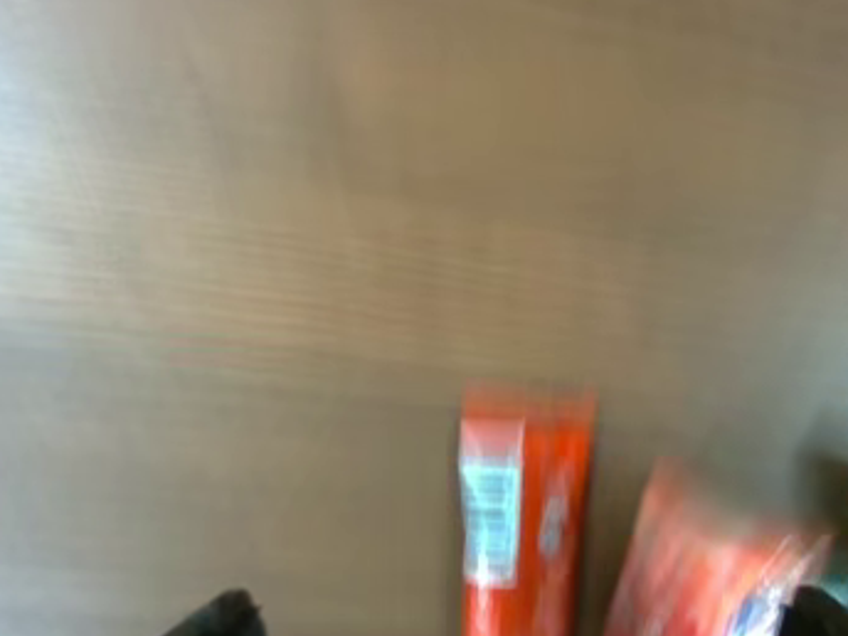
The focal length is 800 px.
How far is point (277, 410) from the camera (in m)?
0.20
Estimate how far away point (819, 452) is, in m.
0.23
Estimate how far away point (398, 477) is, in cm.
20.9
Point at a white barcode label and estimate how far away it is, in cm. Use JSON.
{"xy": [489, 479], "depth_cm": 20.7}
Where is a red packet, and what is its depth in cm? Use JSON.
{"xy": [521, 432], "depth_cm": 20.9}
